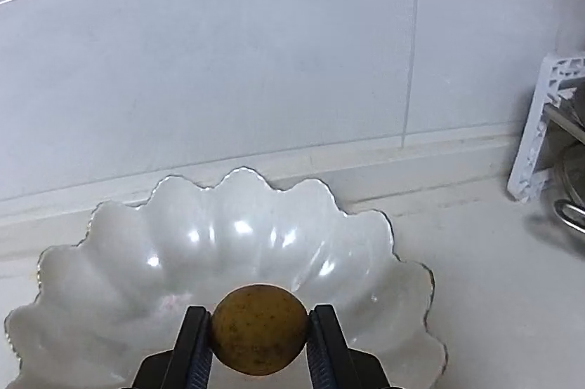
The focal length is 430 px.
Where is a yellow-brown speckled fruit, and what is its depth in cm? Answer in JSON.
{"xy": [258, 328], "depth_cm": 10.9}
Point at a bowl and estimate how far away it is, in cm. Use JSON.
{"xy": [114, 296], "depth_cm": 33.1}
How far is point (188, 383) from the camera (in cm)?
8.8
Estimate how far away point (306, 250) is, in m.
0.343
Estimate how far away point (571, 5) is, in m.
0.334
